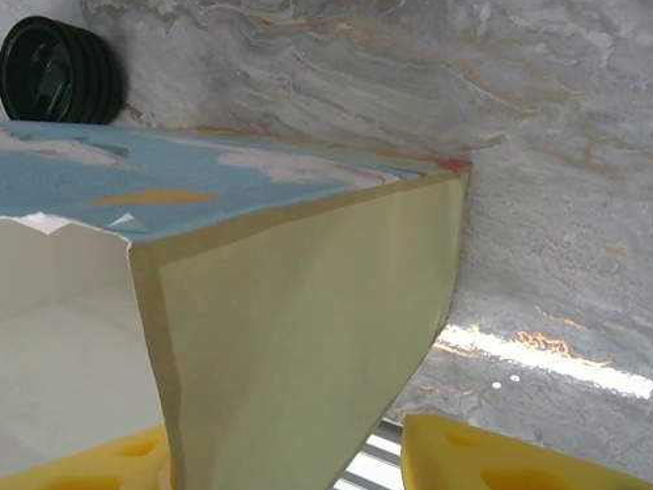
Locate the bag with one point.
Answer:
(318, 313)

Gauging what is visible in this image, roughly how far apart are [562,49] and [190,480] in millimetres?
285

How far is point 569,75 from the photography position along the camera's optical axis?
0.278 metres

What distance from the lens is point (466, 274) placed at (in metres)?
0.320

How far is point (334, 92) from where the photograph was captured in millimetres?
335

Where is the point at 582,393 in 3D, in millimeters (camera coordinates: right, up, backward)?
(149, -87, -305)

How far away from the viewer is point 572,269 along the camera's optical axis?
0.968 feet

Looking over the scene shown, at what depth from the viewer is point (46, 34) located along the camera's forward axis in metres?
0.373

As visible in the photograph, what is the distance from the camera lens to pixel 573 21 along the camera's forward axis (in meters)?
0.273

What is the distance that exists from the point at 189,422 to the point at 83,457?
17 millimetres

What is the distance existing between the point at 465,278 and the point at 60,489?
11.06 inches

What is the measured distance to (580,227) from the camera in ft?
0.950

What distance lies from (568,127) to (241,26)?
0.222 metres

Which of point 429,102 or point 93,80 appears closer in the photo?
point 429,102

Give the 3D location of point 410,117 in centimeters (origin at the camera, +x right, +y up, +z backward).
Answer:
(5.1, 7.8, -31.7)

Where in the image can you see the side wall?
(292, 339)

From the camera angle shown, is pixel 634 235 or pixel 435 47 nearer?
pixel 634 235

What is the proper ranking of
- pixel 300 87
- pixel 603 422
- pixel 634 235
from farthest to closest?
pixel 300 87, pixel 603 422, pixel 634 235

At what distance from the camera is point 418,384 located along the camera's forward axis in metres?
0.348
